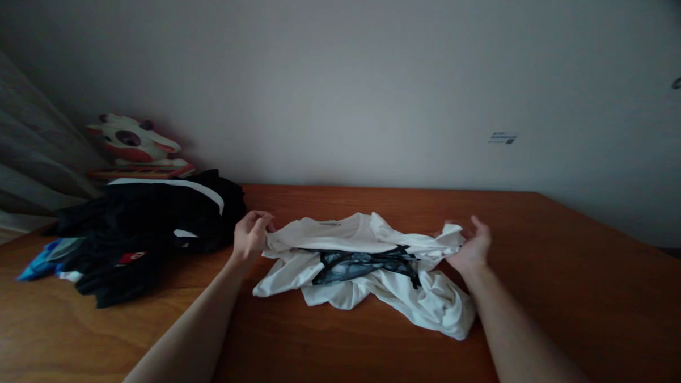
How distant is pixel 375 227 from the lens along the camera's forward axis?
1.501 ft

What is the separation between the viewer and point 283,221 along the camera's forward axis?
1.625 feet

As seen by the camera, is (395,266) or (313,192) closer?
(395,266)

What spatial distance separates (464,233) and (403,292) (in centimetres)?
19.1

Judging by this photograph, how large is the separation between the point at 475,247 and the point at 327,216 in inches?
13.56

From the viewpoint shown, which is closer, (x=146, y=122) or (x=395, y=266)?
(x=395, y=266)

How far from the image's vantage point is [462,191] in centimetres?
71.7

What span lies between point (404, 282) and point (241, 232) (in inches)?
12.56

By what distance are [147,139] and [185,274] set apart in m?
0.596

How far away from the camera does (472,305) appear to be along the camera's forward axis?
29.4 centimetres

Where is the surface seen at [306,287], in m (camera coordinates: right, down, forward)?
(-0.063, 0.232, 0.319)

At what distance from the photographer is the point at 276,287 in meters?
0.287

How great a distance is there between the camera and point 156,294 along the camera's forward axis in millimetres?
287

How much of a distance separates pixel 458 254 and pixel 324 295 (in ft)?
0.870

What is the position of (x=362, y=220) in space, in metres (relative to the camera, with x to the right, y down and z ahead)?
(0.059, 0.107, 0.504)

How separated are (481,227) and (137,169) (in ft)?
3.506

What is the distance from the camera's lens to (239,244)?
0.322 metres

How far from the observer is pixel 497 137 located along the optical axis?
2.123 ft

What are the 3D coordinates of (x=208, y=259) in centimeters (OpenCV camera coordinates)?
(-28.7, 19.5, 36.5)

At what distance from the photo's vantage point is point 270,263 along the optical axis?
1.159 feet
